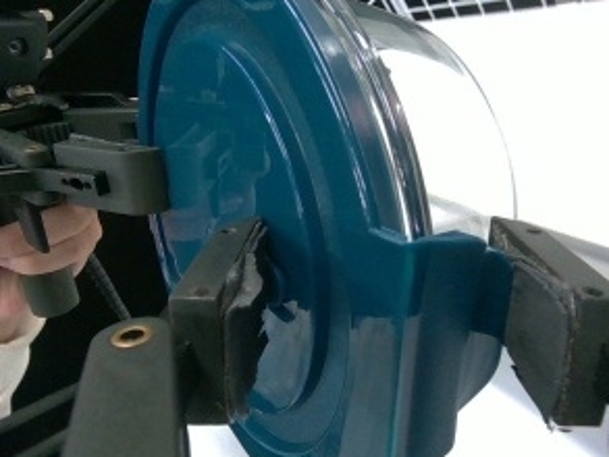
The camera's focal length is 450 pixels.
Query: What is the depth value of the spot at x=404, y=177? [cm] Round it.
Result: 7 centimetres.
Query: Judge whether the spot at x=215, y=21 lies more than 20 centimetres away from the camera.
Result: Nope.
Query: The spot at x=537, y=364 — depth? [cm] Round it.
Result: 7 centimetres.
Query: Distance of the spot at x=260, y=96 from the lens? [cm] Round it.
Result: 9 centimetres.
